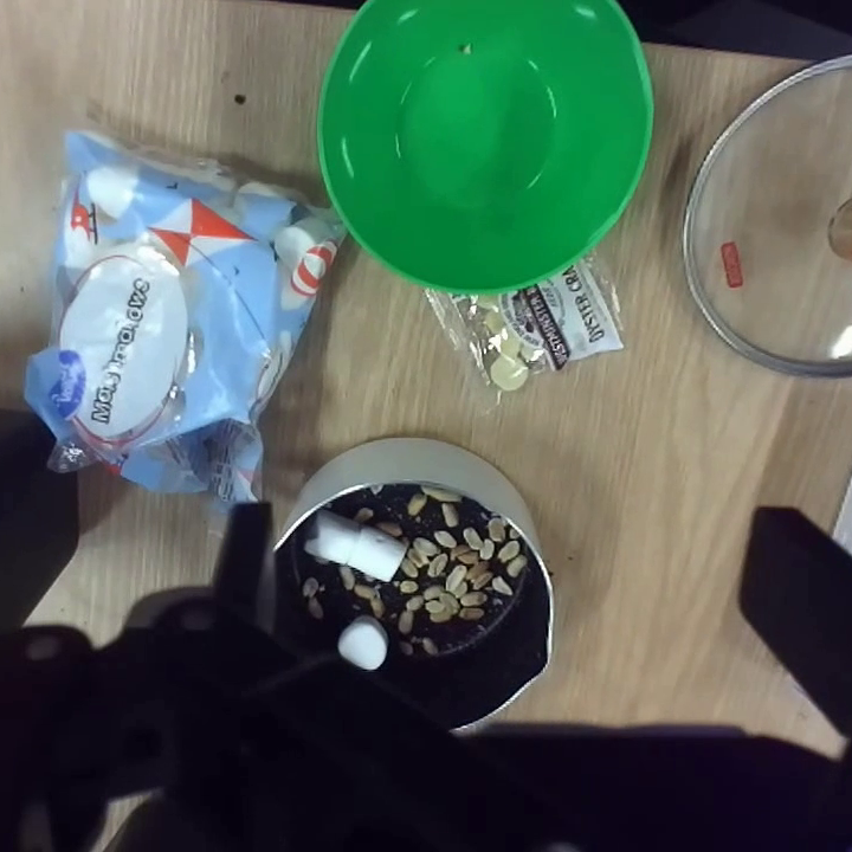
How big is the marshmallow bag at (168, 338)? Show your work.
True size ≈ 18.0 cm
Endpoints: (135, 482), (211, 162)
Size in pixels = √((211 - 135)² + (482 - 162)²) = 329 px
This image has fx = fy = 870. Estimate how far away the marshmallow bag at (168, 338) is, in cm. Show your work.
Depth = focal length × true size / size in pixels = 870 × 18.0 / 329 = 47.6 cm
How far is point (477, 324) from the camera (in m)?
0.499
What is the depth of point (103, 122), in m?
0.496
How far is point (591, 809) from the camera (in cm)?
7.6
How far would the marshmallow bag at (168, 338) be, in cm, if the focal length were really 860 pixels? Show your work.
Depth = focal length × true size / size in pixels = 860 × 18.0 / 329 = 47.1 cm
